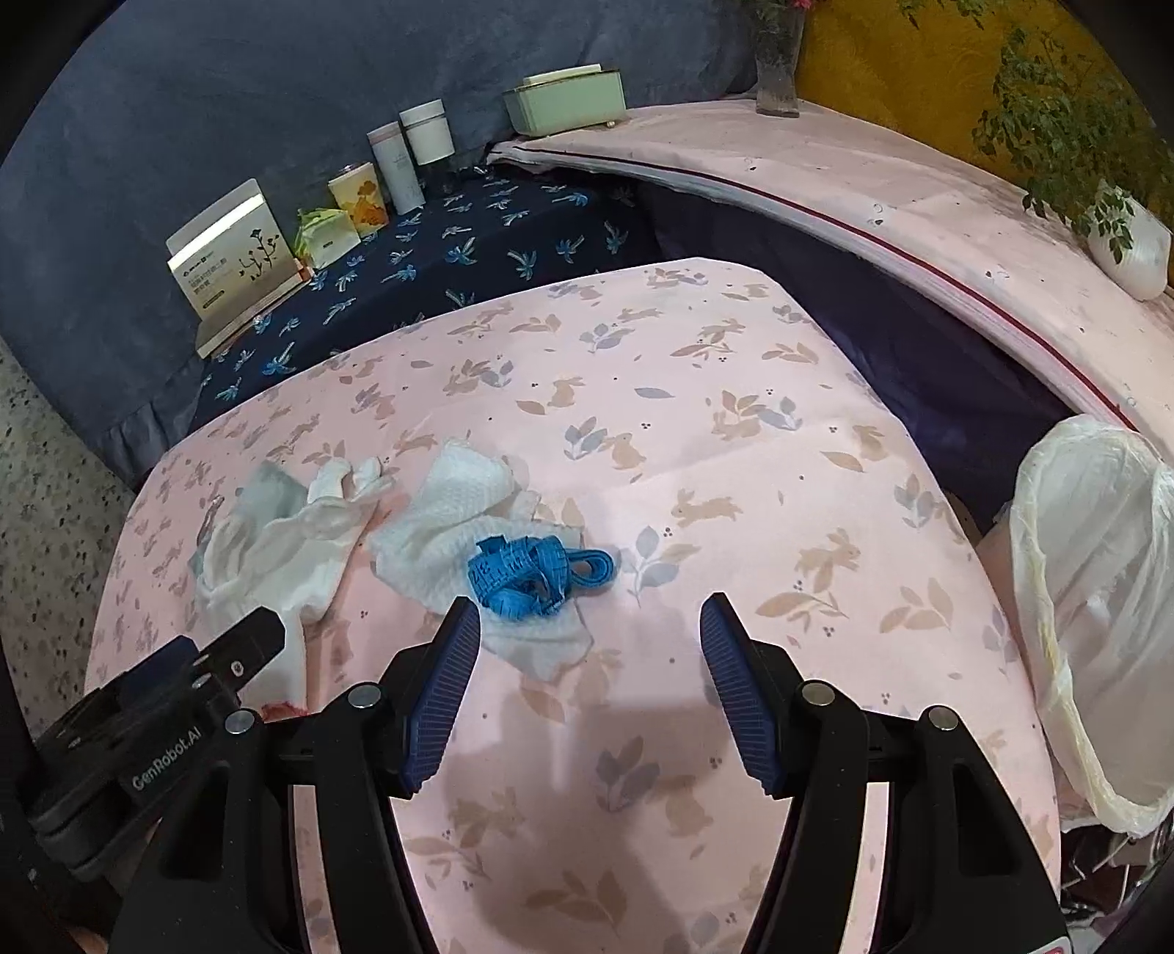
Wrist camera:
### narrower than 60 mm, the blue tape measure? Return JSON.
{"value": true}

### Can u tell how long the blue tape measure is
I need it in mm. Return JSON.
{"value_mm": 57}

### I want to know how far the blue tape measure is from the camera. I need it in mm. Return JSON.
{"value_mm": 160}

